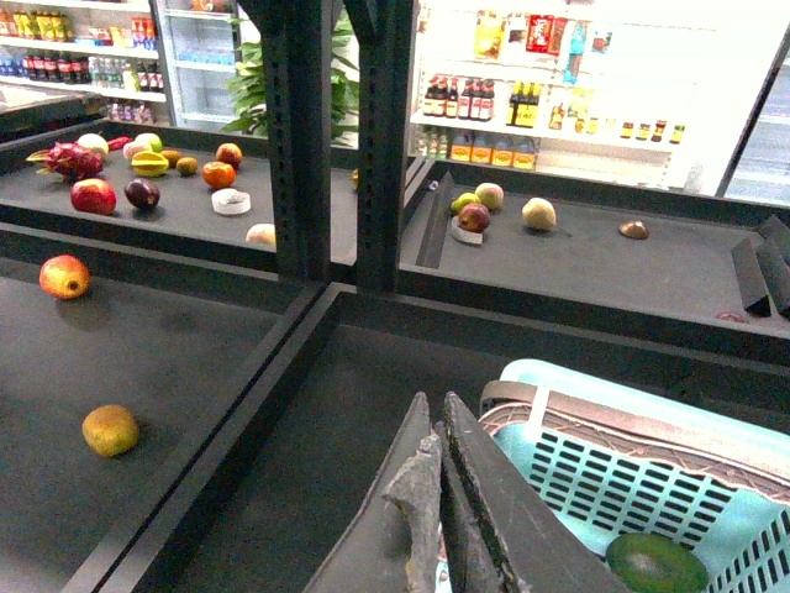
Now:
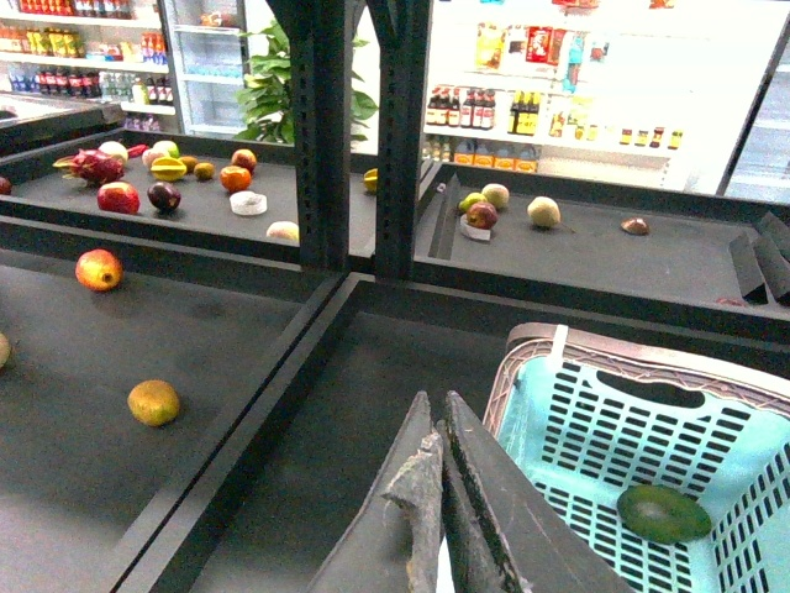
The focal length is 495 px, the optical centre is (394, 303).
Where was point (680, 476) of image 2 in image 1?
[675, 523]
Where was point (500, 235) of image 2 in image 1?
[493, 238]
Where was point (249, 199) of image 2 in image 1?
[232, 197]
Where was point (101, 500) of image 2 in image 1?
[44, 545]
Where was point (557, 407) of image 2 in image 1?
[542, 447]
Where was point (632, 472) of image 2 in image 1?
[623, 517]
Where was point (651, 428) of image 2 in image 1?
[644, 472]
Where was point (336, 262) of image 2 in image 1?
[316, 271]
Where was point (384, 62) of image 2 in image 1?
[363, 60]
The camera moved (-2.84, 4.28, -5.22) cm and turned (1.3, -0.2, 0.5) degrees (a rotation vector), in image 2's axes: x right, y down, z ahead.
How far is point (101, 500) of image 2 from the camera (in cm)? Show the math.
In image 1: (44, 545)
Lens distortion: small
With the camera's turn undone = (44, 545) rotated by (-1.3, 0.2, -0.5) degrees = (45, 562)
Parallax in y = 562 - 500 = 62 px
Pixels from centre = 562 - 303 = 259 px
Depth = (focal length * move down - pixels from centre * move ahead) / parallax = (495 * 4.28 - 259 * (-5.22)) / 62 = (2118.6 - (-1351.98)) / 62 = 3470.58 / 62 = 56.0 cm
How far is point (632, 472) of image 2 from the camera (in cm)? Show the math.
In image 1: (623, 517)
Lens distortion: small
With the camera's turn undone = (623, 517) rotated by (-1.3, 0.2, -0.5) degrees = (629, 529)
Parallax in y = 529 - 472 = 57 px
Pixels from centre = 529 - 303 = 226 px
Depth = (focal length * move down - pixels from centre * move ahead) / parallax = (495 * 4.28 - 226 * (-5.22)) / 57 = (2118.6 - (-1179.72)) / 57 = 3298.32 / 57 = 57.9 cm
